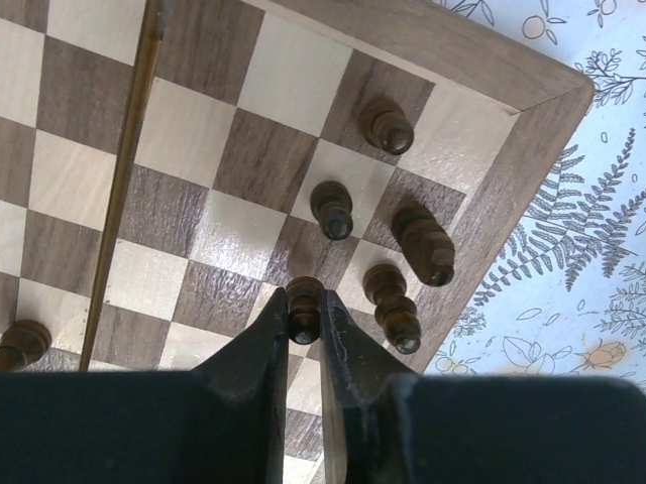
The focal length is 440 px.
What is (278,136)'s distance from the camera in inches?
5.95

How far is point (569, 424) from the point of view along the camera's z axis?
3.2 cm

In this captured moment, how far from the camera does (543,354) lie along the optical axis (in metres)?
0.233

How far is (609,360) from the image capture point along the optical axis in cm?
23.8

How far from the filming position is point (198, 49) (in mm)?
138

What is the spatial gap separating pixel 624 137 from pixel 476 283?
0.088 m

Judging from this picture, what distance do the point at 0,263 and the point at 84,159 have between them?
0.058 metres

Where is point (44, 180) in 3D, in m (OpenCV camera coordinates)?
(-0.099, -0.022, 0.151)

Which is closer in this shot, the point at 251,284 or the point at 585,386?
the point at 585,386

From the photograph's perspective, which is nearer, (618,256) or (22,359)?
(22,359)

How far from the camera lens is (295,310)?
0.143 meters

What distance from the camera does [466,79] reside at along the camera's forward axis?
0.485 ft

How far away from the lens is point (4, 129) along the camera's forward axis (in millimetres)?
143

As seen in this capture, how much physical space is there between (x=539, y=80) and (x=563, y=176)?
59mm

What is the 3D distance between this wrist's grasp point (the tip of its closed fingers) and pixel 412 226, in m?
0.045

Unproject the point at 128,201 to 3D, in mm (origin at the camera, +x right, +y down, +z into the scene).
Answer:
(-71, -15, 156)

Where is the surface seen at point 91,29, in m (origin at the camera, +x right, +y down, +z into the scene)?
(-0.072, -0.066, 0.133)

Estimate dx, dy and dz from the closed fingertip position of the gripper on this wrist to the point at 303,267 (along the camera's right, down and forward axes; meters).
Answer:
(-0.002, -0.010, 0.024)

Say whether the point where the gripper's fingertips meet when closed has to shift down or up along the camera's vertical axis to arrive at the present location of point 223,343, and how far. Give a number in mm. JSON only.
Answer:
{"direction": "down", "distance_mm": 24}

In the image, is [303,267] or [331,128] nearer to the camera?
[331,128]

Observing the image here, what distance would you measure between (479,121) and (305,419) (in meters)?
0.153

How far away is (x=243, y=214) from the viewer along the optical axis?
0.162m

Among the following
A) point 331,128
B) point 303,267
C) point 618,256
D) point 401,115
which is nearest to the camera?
point 401,115

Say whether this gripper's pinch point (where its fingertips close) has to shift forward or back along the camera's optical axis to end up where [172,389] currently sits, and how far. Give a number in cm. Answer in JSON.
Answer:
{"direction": "back", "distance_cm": 11.5}

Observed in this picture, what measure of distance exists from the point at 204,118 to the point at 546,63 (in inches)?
4.58

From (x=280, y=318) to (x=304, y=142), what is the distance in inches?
2.65

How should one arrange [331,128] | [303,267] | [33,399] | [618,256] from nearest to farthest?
[33,399] < [331,128] < [303,267] < [618,256]
